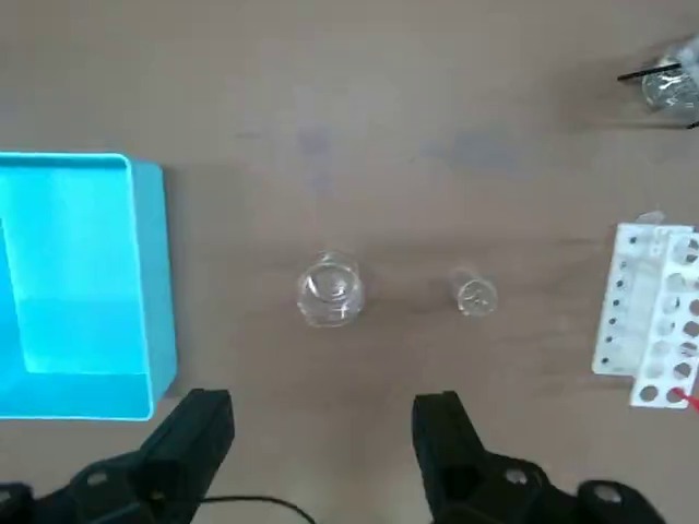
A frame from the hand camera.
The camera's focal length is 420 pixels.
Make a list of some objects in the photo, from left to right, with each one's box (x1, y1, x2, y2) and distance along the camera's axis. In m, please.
1. blue plastic bin: [0, 153, 177, 420]; 0.603 m
2. small clear glass vial: [297, 250, 364, 327]; 0.590 m
3. small clear glass vial: [449, 266, 498, 317]; 0.594 m

